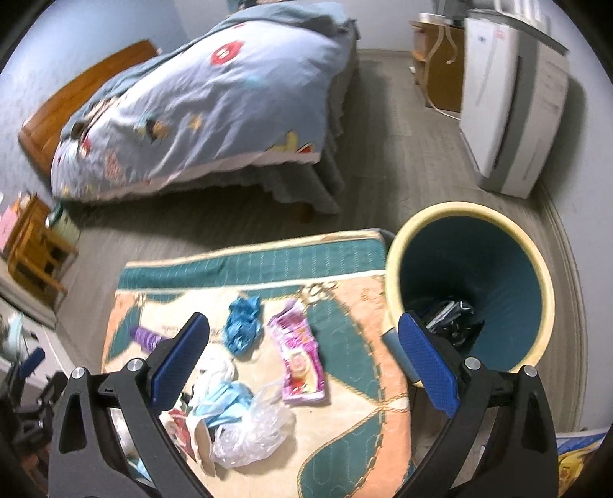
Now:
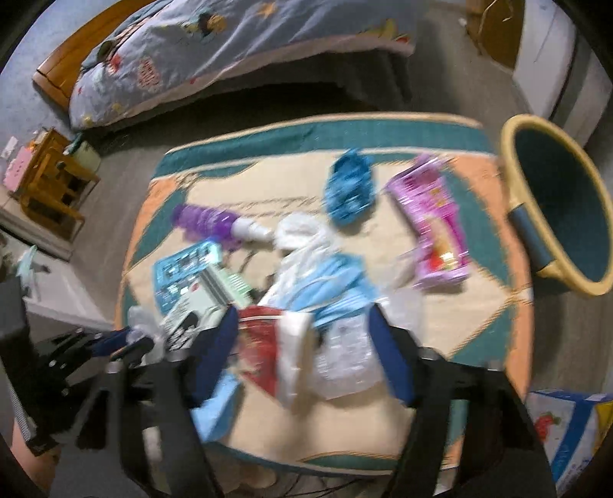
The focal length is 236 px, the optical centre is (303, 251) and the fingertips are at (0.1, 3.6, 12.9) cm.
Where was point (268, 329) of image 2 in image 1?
[183, 425]
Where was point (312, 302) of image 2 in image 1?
[210, 410]
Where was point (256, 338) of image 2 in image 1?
[180, 427]
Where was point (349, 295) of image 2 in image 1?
[234, 407]
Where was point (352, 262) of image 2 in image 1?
[234, 387]
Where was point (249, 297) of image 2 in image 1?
[181, 399]
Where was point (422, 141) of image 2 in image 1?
[311, 269]
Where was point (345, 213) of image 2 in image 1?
[234, 348]
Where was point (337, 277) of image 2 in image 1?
[224, 397]
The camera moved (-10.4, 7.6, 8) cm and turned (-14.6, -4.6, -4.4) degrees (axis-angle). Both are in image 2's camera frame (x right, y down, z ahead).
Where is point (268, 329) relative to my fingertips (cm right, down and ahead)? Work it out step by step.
Same point in image 1: (183, 425)
Lens distortion: too large to triangulate
Estimated depth ≈ 14.9 cm
Right of the camera ≈ -2.3 cm
Down from the camera ≈ 5.2 cm
From the fingertips = (right, down, depth) - fingertips = (-2.3, 5.2, 14.9) - (0.1, 3.6, 12.9) = (-2.4, 1.6, 2.0) cm
Between the fingers? no
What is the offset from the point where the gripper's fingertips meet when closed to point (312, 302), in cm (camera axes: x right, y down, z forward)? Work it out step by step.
Same point in image 1: (210, 410)
Lens distortion: too large to triangulate
Estimated depth ≈ 16.8 cm
Right of the camera = (x - centre x) · depth / focal length = (312 - 303) · 16.8 / 236 = 0.6 cm
Down from the camera = (y - centre y) · depth / focal length = (302 - 251) · 16.8 / 236 = 3.6 cm
From the fingertips = (right, down, depth) - fingertips = (0.6, 3.6, 16.8) - (0.1, 3.6, 12.9) = (0.5, 0.0, 3.9) cm
Between the fingers? no
